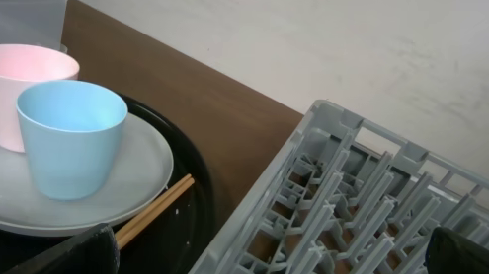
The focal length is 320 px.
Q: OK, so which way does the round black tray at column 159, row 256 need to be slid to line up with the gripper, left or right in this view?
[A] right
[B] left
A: [A] right
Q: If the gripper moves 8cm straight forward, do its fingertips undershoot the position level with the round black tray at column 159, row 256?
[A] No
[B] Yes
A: [B] Yes
